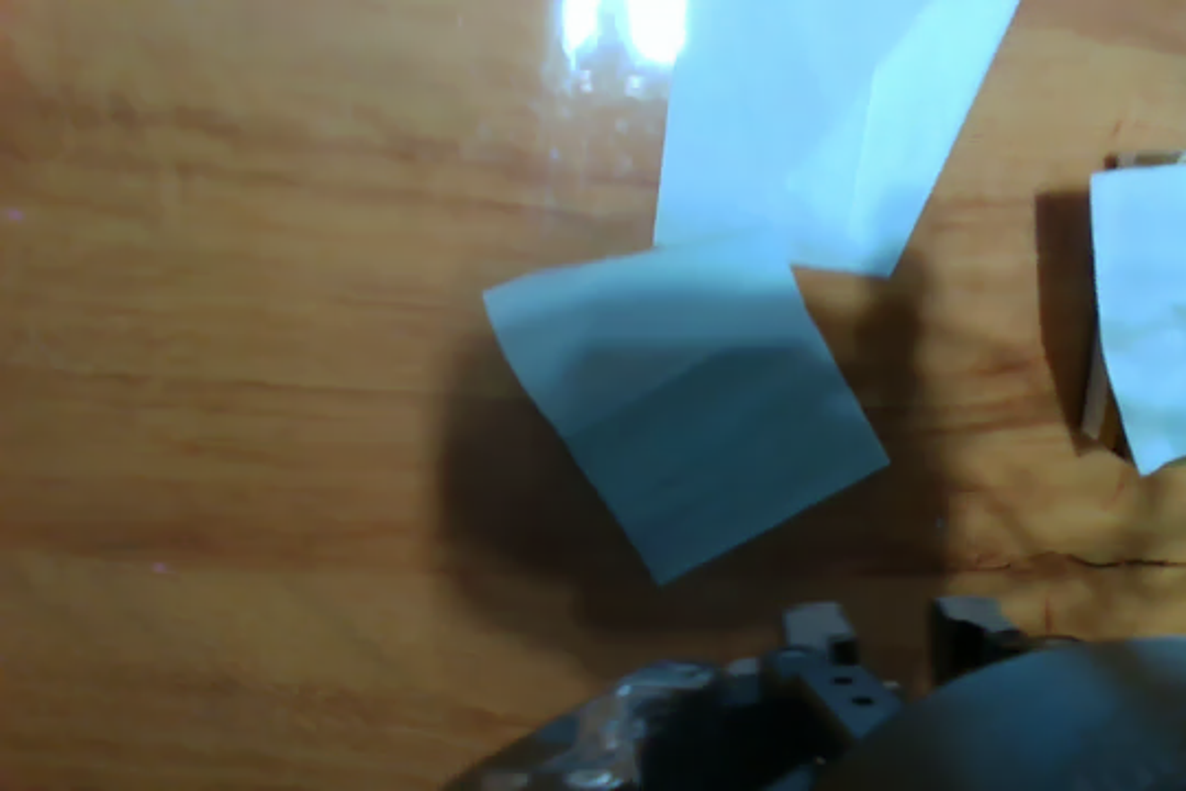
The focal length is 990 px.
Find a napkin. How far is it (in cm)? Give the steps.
Pixel: (666, 350)
Edges: (623, 257), (757, 532)
Apparent size = √((757 - 623)² + (532 - 257)²) = 306 px
True size ≈ 13.2 cm
Distance = focal length × true size / apparent size = 990 × 13.2 / 306 = 42.7 cm
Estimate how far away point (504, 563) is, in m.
0.432
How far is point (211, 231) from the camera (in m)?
0.386
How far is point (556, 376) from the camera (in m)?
0.411
